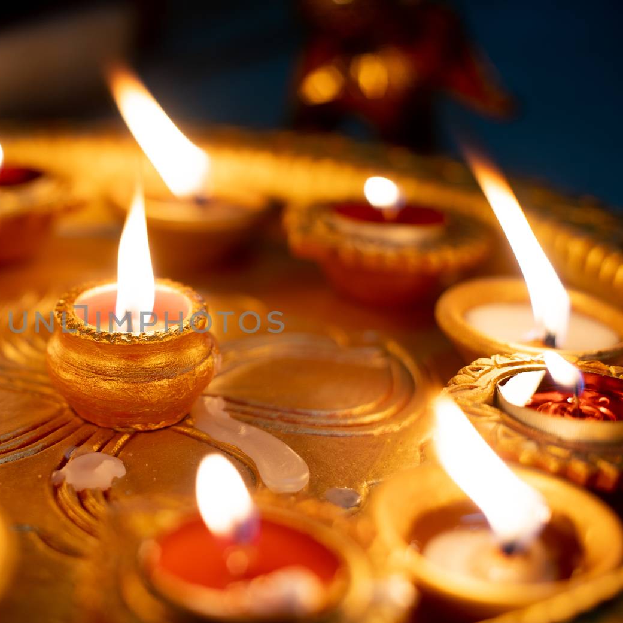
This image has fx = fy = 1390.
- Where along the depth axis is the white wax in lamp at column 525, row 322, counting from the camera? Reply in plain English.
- In camera coordinates, the white wax in lamp at column 525, row 322 has a depth of 42.2 cm.
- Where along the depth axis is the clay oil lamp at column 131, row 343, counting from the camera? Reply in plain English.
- In camera coordinates, the clay oil lamp at column 131, row 343 has a depth of 36.7 cm.
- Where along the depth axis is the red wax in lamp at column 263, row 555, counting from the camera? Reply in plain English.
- In camera coordinates, the red wax in lamp at column 263, row 555 has a depth of 30.4 cm.
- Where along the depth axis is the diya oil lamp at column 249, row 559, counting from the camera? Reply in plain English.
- In camera coordinates, the diya oil lamp at column 249, row 559 has a depth of 30.2 cm.
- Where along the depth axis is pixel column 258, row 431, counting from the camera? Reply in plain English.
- In camera coordinates, pixel column 258, row 431 has a depth of 39.3 cm.
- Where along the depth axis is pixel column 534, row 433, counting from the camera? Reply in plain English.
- In camera coordinates, pixel column 534, row 433 has a depth of 34.4 cm.
